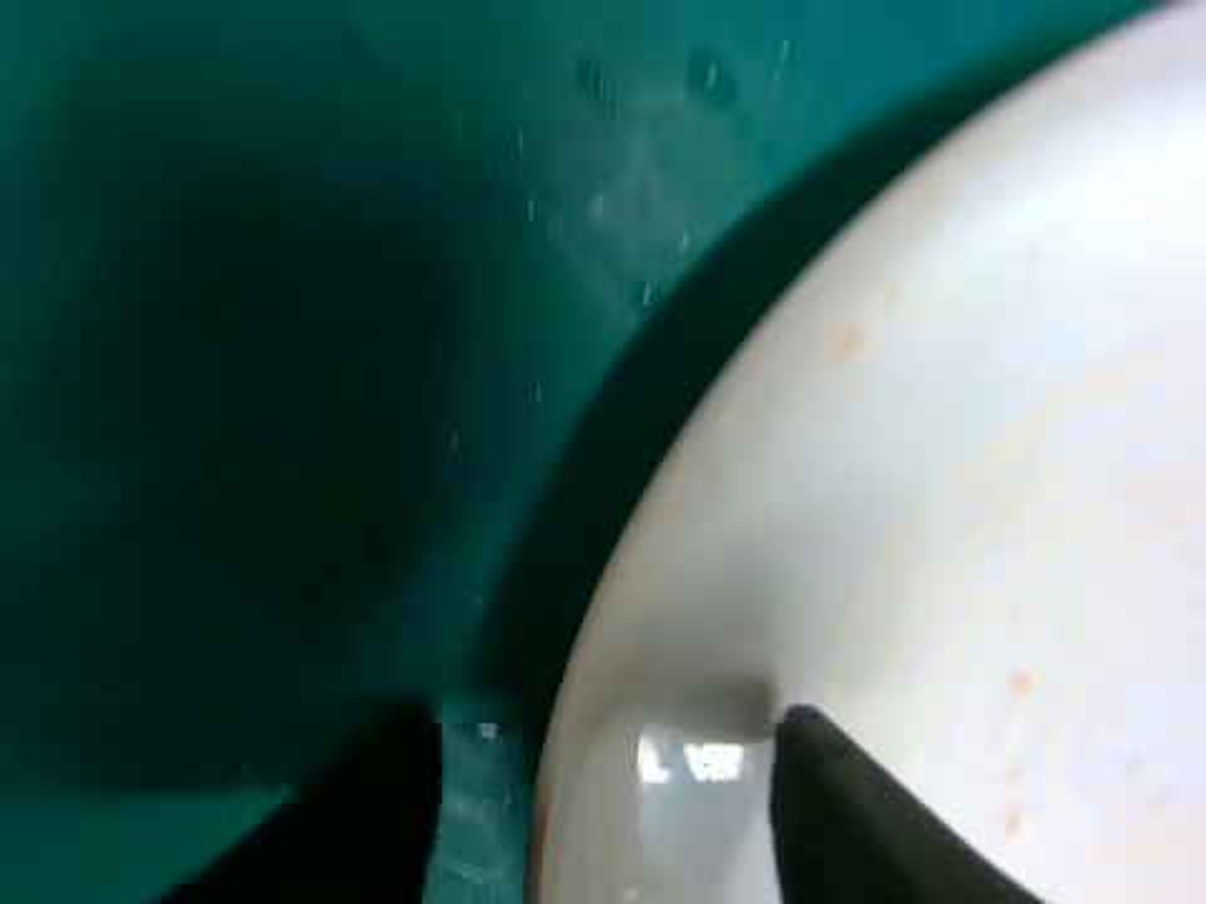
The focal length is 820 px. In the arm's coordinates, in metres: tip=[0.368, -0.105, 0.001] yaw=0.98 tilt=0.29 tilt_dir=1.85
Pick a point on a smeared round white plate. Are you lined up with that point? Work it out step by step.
Smeared round white plate: pixel (1056, 505)
Where the gripper would land: (597, 737)
Offset right in the picture ≈ 0.058 m
Offset up in the picture ≈ 0.026 m
Picture right, in the arm's axes = (cos(yaw), sin(yaw)) = (cos(0.98), sin(0.98)) = (0.557, 0.830)
Picture up, in the arm's axes = (-sin(yaw), cos(yaw)) = (-0.830, 0.557)
Move = offset right × picture right + offset up × picture up = 0.058 × (0.557, 0.830) + 0.026 × (-0.830, 0.557) = (0.011, 0.063) m
New position = tip + move = (0.368, -0.105) + (0.011, 0.063) = (0.379, -0.042) m
Distance to move = √(0.011² + 0.063²) = 0.064 m
Lined up (within 0.02 m)? 0.064 ≥ 0.02, so no
